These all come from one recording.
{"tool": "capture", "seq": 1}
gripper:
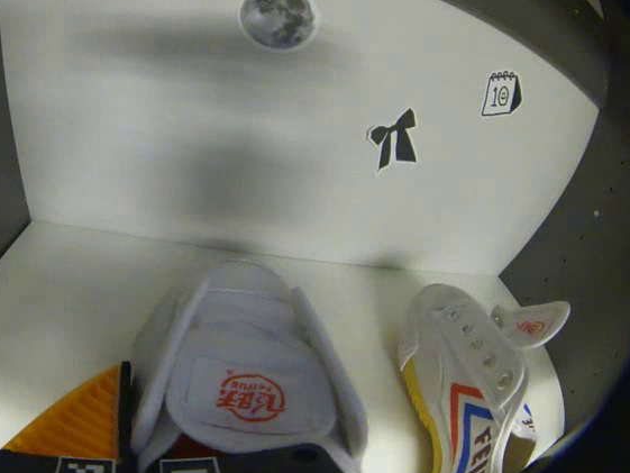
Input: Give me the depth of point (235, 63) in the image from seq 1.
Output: 17 cm
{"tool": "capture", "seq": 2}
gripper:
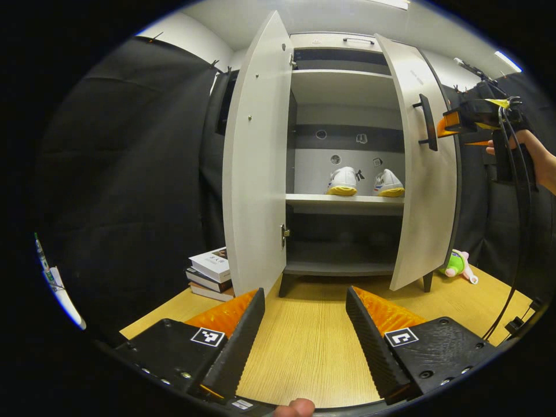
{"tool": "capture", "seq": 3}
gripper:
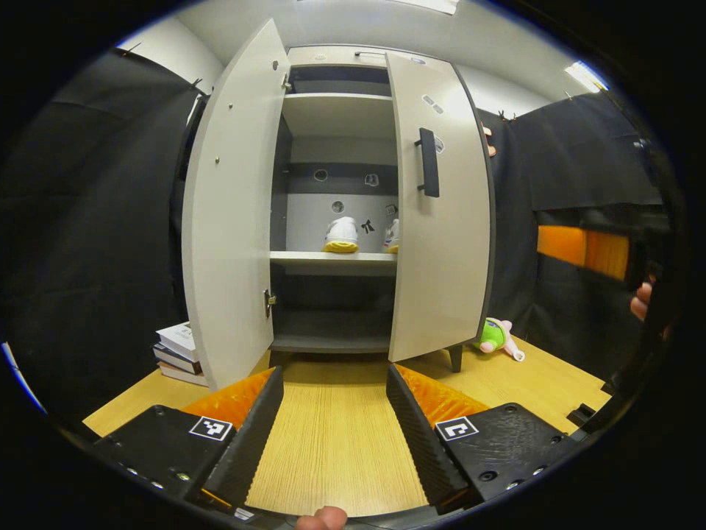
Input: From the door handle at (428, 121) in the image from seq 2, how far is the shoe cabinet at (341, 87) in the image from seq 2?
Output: 38 cm
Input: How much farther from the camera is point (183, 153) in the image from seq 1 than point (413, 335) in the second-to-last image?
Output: 15 cm
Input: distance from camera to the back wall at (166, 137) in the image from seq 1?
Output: 19 cm
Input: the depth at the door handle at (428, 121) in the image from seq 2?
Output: 21 cm
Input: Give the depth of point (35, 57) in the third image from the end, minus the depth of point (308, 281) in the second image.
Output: -43 cm
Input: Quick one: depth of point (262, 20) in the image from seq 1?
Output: 15 cm
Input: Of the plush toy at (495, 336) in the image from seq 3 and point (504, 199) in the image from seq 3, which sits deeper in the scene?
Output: point (504, 199) in the image from seq 3
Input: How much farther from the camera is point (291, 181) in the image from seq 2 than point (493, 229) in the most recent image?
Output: 15 cm
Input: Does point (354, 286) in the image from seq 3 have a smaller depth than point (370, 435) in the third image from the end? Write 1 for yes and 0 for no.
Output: 0
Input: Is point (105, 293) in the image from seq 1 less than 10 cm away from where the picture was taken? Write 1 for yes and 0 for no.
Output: 0
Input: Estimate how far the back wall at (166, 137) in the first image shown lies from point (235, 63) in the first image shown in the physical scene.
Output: 7 cm
